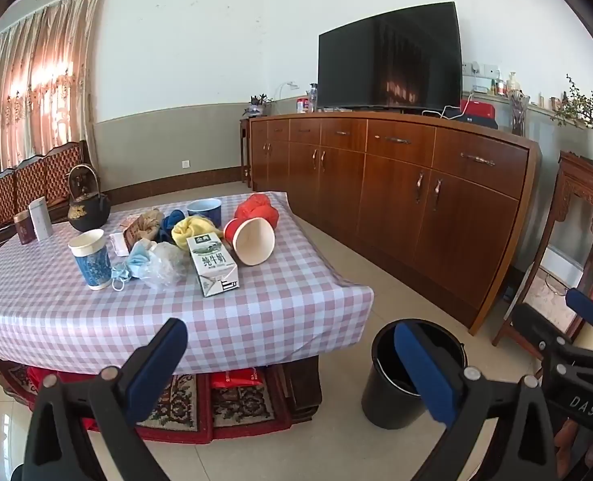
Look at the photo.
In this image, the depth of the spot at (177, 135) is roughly 235 centimeters.
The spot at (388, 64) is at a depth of 109 centimeters.
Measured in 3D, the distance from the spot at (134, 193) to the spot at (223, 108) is 142 centimeters.
